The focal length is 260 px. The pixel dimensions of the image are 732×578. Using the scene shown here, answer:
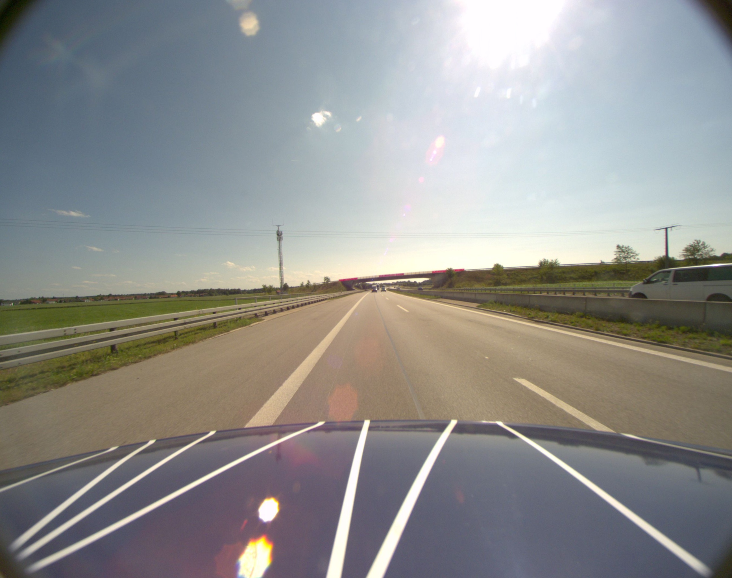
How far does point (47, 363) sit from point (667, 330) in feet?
46.9

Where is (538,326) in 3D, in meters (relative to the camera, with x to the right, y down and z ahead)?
(6.61, 1.35, 9.95)

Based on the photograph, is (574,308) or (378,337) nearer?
(378,337)

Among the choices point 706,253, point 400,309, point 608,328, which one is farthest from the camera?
point 706,253

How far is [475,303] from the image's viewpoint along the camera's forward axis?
19833 mm

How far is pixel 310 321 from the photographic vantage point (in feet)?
44.0

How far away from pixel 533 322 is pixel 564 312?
1439 mm

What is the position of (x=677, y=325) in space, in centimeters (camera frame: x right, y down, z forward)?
(838, 90, 694)

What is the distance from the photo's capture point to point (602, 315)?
30.2 ft

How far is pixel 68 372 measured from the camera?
5.46 meters

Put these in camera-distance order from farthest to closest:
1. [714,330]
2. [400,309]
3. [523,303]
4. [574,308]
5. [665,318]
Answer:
[400,309] > [523,303] > [574,308] > [665,318] > [714,330]

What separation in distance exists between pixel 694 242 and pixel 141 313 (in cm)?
14783

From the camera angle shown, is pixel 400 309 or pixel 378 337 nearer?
pixel 378 337

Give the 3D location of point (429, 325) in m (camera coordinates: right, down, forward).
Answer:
(2.58, 1.41, 10.64)

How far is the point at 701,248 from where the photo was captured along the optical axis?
75655mm

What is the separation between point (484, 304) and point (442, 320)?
6.26 metres

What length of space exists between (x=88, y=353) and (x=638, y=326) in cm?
1426

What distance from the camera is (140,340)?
21.5ft

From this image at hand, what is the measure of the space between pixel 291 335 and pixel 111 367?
4.61 metres

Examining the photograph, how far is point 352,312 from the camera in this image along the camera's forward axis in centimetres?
1703

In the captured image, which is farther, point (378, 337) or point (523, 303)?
point (523, 303)

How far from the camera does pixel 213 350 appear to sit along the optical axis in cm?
728

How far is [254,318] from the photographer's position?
14.6 meters
